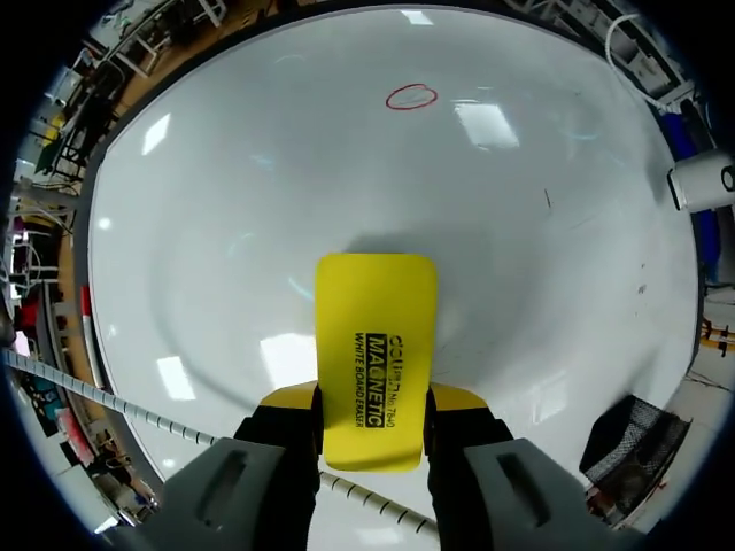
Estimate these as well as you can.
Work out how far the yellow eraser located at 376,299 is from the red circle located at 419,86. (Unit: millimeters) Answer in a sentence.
The direct distance between the yellow eraser located at 376,299 and the red circle located at 419,86 works out to 139 millimeters.

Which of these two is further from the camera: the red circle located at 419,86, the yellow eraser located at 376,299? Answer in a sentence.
Checking the red circle located at 419,86 against the yellow eraser located at 376,299, the farther from the camera turns out to be the red circle.

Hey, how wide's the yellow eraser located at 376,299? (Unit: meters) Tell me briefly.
The yellow eraser located at 376,299 is roughly 0.047 meters across.

